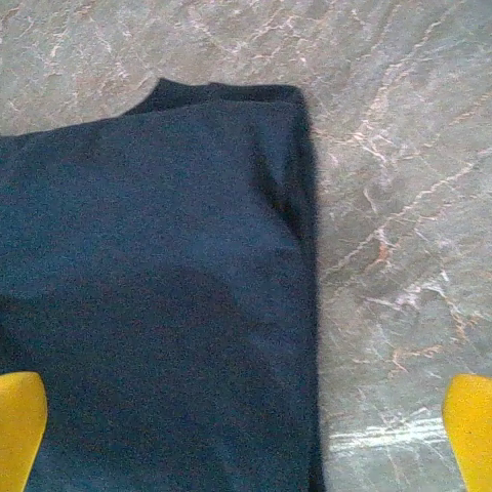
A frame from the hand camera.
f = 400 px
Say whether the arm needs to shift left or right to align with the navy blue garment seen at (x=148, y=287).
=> left
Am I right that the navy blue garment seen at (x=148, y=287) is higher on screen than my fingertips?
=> yes
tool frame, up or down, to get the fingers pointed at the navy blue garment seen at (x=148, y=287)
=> down
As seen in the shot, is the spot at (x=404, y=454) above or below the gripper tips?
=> below
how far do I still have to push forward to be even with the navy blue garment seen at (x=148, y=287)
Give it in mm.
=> 106 millimetres
